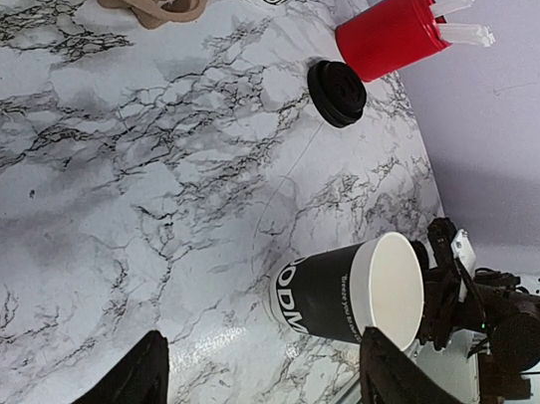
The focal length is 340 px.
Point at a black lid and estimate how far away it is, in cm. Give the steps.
Location: (337, 91)
Edges: (317, 62), (356, 120)
Size in the image = sqrt((356 - 317)^2 + (120 - 62)^2) = 70 px
Actual size ≈ 8.7 cm
Distance from the camera = focal length * actual size / size in the image = 340 * 8.7 / 70 = 42.3 cm
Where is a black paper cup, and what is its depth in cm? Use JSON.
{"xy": [335, 294], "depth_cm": 21.8}
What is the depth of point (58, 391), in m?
0.15
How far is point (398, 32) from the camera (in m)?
0.41
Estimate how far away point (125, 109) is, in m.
0.23
